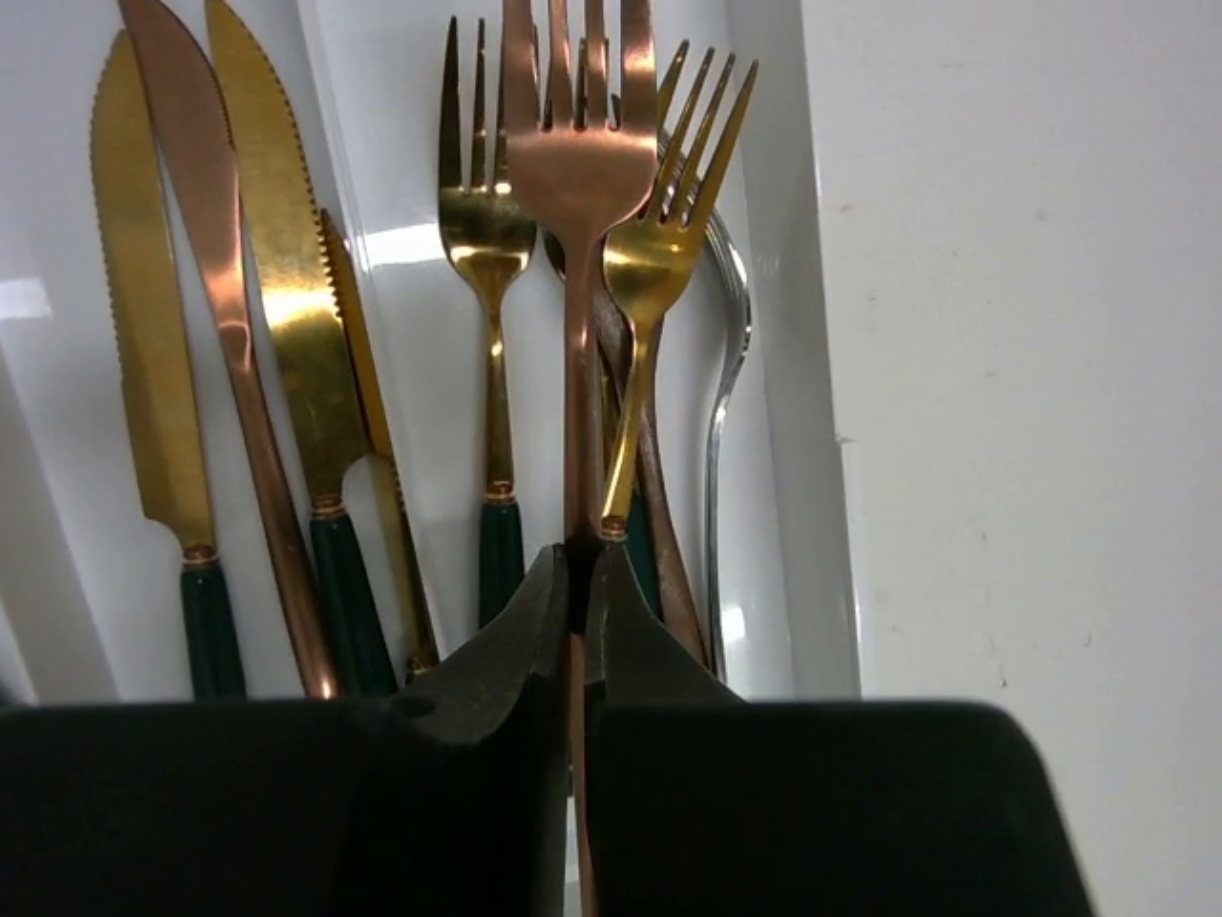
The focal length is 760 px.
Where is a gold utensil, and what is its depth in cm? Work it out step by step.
Location: (146, 304)
Opposite edges: (122, 373), (190, 362)
Span in pixels = √((190 − 122)² + (373 − 362)²) = 69 px
Physical span ≈ 1.5 cm
Distance from the camera = focal length × physical span / span in pixels = 760 × 1.5 / 69 = 16.5 cm
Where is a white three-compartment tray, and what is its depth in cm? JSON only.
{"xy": [90, 621], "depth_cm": 17.5}
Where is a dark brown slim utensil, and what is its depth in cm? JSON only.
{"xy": [176, 71], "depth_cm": 15.7}
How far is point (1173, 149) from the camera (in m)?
0.24
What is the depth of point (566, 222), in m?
0.14
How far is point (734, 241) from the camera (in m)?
0.20
